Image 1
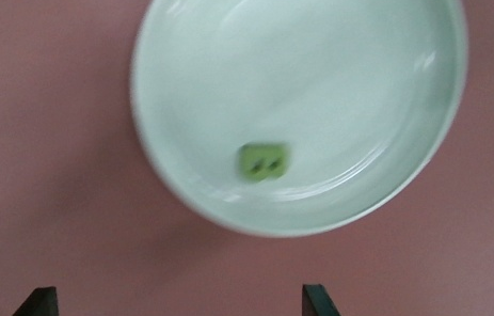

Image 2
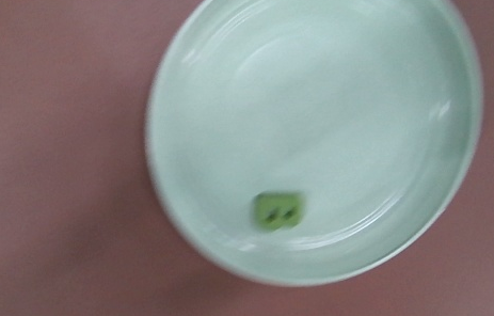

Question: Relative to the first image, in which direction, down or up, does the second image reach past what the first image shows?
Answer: Up

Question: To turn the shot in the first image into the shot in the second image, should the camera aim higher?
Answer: Yes

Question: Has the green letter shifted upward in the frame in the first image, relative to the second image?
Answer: Yes

